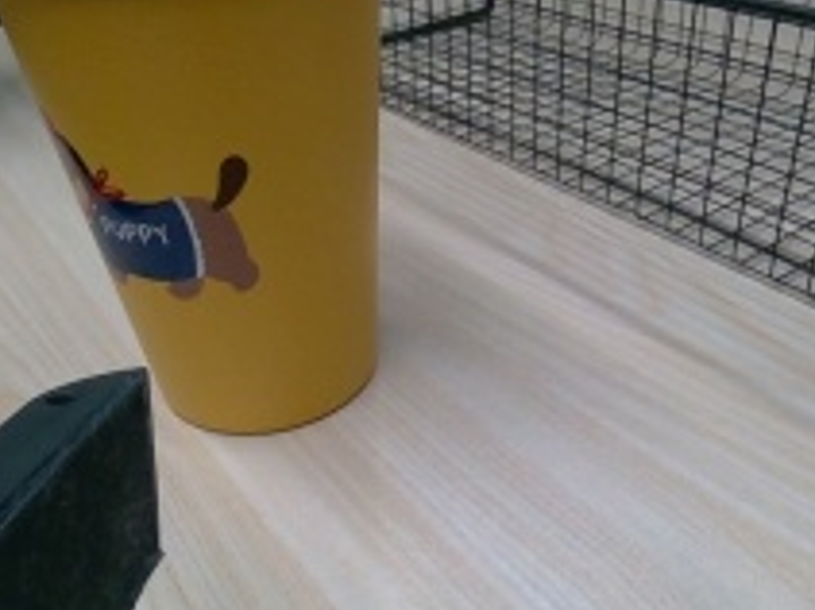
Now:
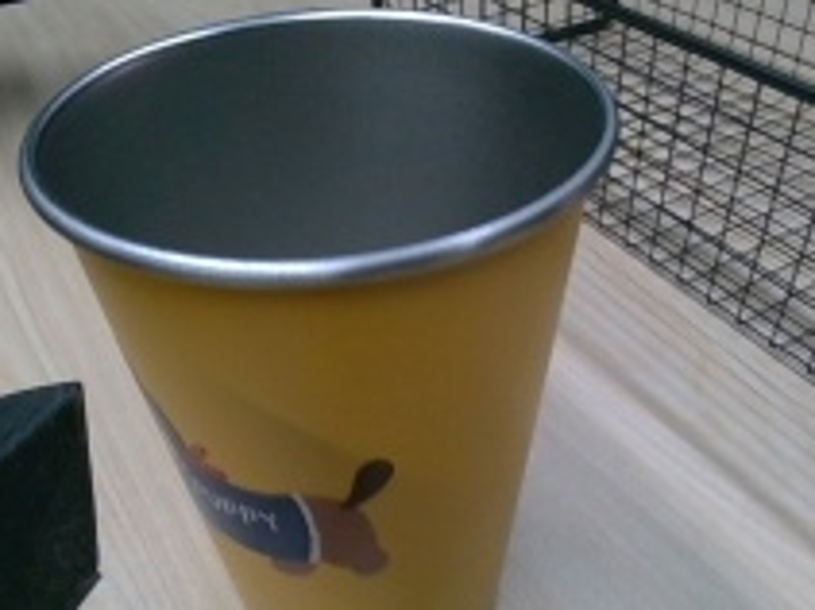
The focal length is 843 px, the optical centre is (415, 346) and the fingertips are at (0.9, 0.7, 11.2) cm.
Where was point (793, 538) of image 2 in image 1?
[620, 321]
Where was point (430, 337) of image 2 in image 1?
[256, 30]
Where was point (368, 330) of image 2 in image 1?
[207, 18]
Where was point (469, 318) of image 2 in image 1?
[288, 19]
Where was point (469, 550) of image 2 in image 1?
[330, 283]
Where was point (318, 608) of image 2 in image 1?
[211, 346]
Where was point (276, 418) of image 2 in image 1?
[151, 120]
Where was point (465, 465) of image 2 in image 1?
[307, 177]
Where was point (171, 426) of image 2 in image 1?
[78, 159]
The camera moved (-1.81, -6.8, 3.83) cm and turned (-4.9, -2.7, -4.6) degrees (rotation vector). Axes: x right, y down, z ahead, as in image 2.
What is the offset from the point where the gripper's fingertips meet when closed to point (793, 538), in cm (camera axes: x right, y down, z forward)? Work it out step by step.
Same point in image 1: (620, 321)
Lens distortion: small
Without the rotation = (620, 321) rotated by (4.9, 2.7, 4.6) degrees = (668, 266)
Shift in y = 266 − 538 = -272 px
Pixels from centre = 266 − 346 = -80 px
Depth = (focal length × move down − pixels from centre × move ahead) ÷ shift = (843 × (-6.8) − (-80) × 3.83) ÷ (-272) = (-5732.4 − (-306.4)) ÷ (-272) = -5426 ÷ (-272) = 19.9 cm
Right of the camera = (x − centre x) × depth ÷ focal length = (793 − 415) × 19.9 ÷ 843 = 8.9 cm
Down from the camera = (y − centre y) × depth ÷ focal length = (538 − 346) × 19.9 ÷ 843 = 4.5 cm
Offset = (right, down, depth) − fingertips = (8.9, 4.5, 19.9) − (0.9, 0.7, 11.2) = (8.0, 3.8, 8.7) cm
Between the fingers? no
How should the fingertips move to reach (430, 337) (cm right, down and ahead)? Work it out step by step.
Same point in image 1: (256, 30)
Lens distortion: small
Without the rotation = (256, 30) rotated by (4.9, 2.7, 4.6) degrees = (321, -63)
Shift in y = -63 − 337 = -400 px
Pixels from centre = -63 − 346 = -409 px
Depth = (focal length × move down − pixels from centre × move ahead) ÷ shift = (843 × (-6.8) − (-409) × 3.83) ÷ (-400) = (-5732.4 − (-1566.47)) ÷ (-400) = -4165.93 ÷ (-400) = 10.4 cm
Right of the camera = (x − centre x) × depth ÷ focal length = (430 − 415) × 10.4 ÷ 843 = 0.2 cm
Down from the camera = (y − centre y) × depth ÷ focal length = (337 − 346) × 10.4 ÷ 843 = -0.1 cm
Offset = (right, down, depth) − fingertips = (0.2, -0.1, 10.4) − (0.9, 0.7, 11.2) = (-0.7, -0.8, -0.8) cm
Between the fingers? yes
